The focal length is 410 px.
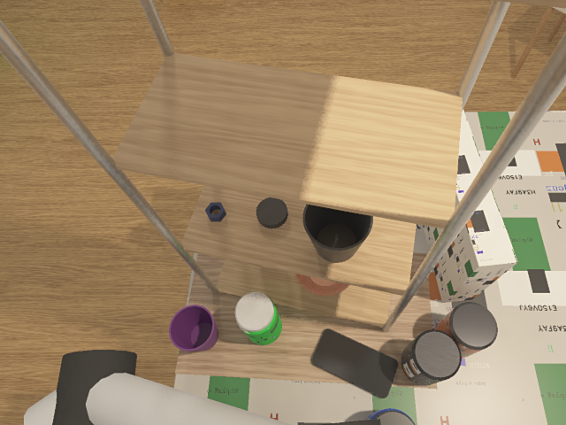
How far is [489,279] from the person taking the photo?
2.052 ft

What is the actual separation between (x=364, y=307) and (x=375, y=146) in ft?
1.424

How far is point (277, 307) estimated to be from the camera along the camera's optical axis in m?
0.767

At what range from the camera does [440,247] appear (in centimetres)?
36.9

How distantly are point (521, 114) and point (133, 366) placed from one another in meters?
0.538

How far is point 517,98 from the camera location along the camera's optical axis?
6.822 feet

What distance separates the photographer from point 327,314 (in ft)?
2.446

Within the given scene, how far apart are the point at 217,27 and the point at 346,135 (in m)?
2.418

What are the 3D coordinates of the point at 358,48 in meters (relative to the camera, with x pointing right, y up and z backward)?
(0.444, 0.958, -2.345)

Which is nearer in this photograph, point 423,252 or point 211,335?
point 211,335

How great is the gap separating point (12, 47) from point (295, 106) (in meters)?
0.238

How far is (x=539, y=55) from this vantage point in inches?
86.76

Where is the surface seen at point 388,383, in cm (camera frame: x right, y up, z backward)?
(18.1, -29.2, -68.1)

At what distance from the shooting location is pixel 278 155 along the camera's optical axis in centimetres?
39.4

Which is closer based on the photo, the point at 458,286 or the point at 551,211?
the point at 458,286

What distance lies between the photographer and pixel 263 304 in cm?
64.2

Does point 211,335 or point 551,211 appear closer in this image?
point 211,335
